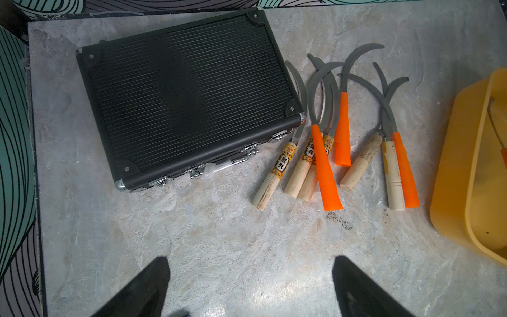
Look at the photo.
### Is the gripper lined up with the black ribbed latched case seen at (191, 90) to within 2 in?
no

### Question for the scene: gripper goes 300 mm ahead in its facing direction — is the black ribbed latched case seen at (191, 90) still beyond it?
no

